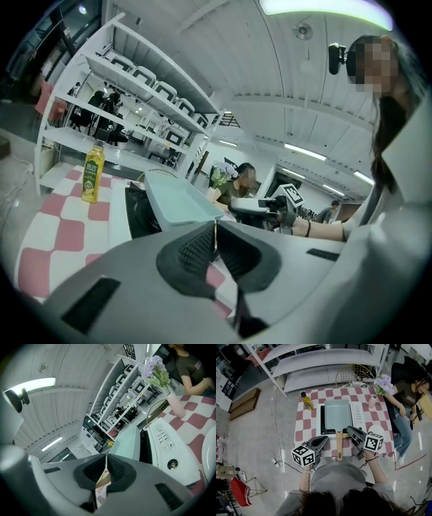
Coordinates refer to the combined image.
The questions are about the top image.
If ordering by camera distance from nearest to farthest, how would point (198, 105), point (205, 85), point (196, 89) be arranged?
point (196, 89) → point (198, 105) → point (205, 85)

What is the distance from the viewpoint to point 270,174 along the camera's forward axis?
4.20m

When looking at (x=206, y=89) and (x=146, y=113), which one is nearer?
(x=206, y=89)

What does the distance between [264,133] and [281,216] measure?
3722 mm

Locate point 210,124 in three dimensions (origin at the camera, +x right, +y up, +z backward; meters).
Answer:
(-0.103, 0.832, -1.665)

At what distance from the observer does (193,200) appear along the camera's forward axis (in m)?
0.31

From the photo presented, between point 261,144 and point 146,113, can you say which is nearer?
point 261,144

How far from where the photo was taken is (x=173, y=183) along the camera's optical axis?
31.9 cm

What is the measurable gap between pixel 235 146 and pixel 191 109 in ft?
12.61

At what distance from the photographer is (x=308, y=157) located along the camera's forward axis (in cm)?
277.3

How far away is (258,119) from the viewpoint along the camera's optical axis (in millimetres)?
2658

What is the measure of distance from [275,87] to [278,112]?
695 millimetres

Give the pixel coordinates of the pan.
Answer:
[176, 198]

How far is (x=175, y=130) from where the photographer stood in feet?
4.43

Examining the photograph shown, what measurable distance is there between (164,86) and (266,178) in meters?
4.44

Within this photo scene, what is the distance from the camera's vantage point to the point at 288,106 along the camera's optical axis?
1.50 metres

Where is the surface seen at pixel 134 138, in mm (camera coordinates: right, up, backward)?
(-4322, 1785, -4373)

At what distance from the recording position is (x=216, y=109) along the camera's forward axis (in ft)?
4.84
